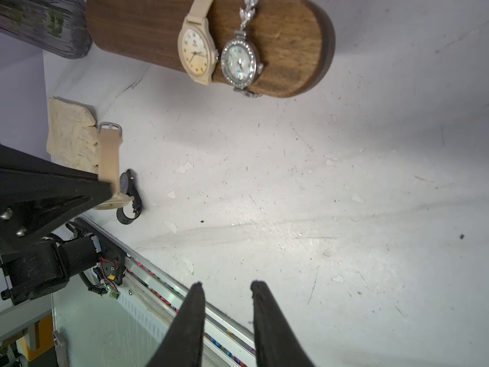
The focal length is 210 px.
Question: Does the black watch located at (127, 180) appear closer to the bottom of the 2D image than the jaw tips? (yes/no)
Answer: No.

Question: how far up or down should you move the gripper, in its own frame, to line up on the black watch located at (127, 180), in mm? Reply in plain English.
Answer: The up/down move of the end effector in its own frame that lines it up with the black watch located at (127, 180) is 79 mm down.

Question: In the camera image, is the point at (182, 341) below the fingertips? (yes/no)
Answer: Yes.

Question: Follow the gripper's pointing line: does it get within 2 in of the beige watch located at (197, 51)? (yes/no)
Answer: No

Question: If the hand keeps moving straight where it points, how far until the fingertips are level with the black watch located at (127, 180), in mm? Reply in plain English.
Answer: The remaining forward travel before the fingers are even with the black watch located at (127, 180) is 244 mm.

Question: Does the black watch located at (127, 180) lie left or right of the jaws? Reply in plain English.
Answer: To reach the black watch located at (127, 180), the hand has to go left.

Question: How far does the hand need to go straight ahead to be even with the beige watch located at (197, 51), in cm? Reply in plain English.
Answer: The gripper's remaining advance to be level with the beige watch located at (197, 51) is 10.2 cm.

